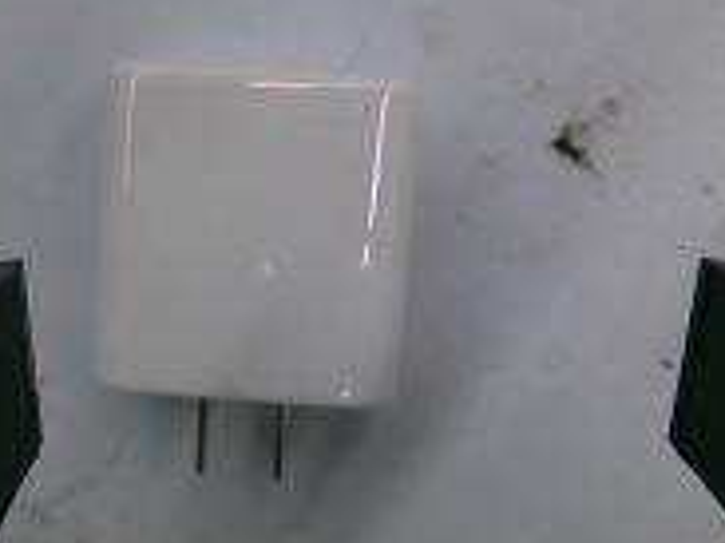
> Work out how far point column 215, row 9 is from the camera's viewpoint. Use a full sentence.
The distance from the camera to point column 215, row 9 is 14.5 cm.
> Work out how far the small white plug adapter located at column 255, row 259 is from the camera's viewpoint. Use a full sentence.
The distance from the camera to the small white plug adapter located at column 255, row 259 is 12.6 cm.
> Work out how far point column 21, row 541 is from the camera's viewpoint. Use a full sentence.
The distance from the camera to point column 21, row 541 is 14.8 cm.
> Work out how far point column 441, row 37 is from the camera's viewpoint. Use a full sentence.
The distance from the camera to point column 441, row 37 is 14.9 cm.
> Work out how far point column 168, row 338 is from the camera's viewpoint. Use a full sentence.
The distance from the camera to point column 168, row 338 is 12.6 cm.
